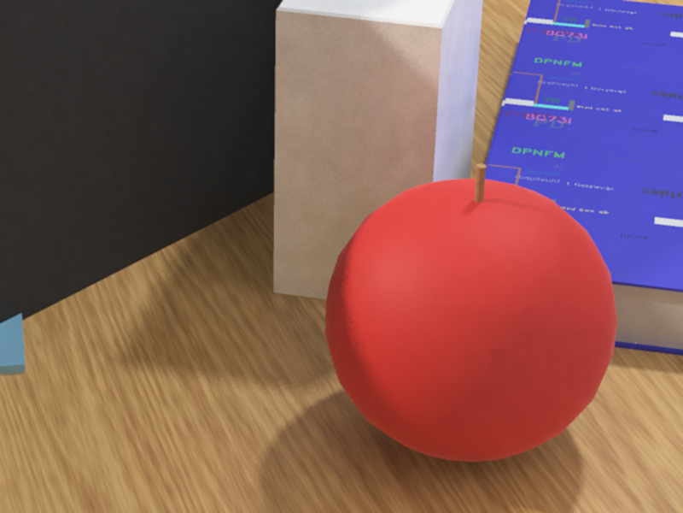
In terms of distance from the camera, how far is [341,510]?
473 mm

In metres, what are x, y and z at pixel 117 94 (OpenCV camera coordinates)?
(-0.069, -0.050, 0.549)

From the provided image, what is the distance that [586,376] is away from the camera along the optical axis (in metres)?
0.466

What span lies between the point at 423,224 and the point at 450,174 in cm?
11.6

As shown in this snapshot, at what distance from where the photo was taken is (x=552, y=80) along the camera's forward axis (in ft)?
2.168

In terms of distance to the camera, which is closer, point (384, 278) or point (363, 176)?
point (384, 278)

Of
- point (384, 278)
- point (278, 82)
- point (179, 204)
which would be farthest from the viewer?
point (179, 204)

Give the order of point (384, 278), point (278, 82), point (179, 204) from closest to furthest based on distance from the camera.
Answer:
point (384, 278) < point (278, 82) < point (179, 204)

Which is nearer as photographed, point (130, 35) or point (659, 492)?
point (659, 492)

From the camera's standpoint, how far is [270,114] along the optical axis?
61.1 centimetres

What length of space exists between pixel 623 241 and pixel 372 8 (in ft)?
0.361

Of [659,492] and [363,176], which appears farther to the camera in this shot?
[363,176]

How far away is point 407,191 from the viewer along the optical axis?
1.600 ft

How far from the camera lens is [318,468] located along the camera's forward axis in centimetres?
48.9

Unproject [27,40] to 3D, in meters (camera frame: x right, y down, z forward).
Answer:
(-0.090, -0.062, 0.512)

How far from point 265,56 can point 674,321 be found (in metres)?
0.164

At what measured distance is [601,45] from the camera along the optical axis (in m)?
0.690

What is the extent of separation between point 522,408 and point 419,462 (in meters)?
0.046

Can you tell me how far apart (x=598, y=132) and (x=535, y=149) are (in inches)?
1.06

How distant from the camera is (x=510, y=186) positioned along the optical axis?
1.583 feet

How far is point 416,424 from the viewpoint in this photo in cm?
46.5

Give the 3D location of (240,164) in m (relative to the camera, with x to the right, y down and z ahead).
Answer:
(-0.034, -0.031, 0.608)

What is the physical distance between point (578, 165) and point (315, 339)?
118 mm
